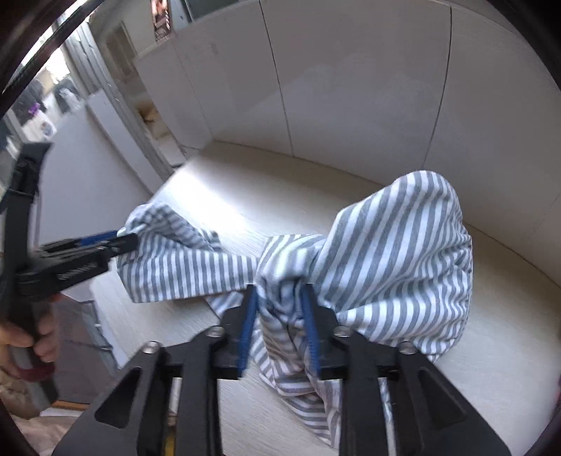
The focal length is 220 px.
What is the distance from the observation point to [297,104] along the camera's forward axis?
10.03 inches

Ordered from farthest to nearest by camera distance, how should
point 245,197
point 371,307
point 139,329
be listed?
1. point 245,197
2. point 139,329
3. point 371,307

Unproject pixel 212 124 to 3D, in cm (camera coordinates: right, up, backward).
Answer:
(-13.4, 22.4, -37.1)

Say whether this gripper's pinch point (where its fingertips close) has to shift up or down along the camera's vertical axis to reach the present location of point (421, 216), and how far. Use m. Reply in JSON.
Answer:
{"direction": "up", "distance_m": 0.050}

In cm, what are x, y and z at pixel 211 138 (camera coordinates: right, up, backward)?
(-14.4, 20.9, -40.4)

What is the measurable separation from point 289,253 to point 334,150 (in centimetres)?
21.3

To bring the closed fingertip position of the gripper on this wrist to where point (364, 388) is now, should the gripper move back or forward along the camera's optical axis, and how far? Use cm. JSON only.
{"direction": "back", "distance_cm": 8.0}

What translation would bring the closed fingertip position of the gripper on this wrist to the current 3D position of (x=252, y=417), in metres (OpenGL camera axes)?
(-0.026, -0.131, -0.019)

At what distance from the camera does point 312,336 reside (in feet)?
0.268

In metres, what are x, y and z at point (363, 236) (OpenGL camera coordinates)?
(0.047, 0.001, -0.117)

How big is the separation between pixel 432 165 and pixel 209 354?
27.7 cm

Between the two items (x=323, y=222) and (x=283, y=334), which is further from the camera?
(x=323, y=222)

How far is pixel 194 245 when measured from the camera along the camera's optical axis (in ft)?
0.748

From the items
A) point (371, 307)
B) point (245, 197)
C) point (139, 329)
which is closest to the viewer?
point (371, 307)

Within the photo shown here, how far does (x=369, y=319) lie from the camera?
116 millimetres

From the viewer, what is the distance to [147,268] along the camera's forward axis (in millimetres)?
195

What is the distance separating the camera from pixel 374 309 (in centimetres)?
11.9

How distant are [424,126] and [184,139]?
49.7cm

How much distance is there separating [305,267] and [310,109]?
23.1 centimetres

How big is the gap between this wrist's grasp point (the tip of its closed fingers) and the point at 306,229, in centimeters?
13.1

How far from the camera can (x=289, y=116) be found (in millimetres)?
277

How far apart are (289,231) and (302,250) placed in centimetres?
13.0

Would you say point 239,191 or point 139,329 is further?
point 239,191

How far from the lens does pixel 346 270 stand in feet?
0.396

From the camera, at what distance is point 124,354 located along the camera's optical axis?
18.9 centimetres

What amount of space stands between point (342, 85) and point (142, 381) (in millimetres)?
294

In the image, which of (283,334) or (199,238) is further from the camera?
(199,238)
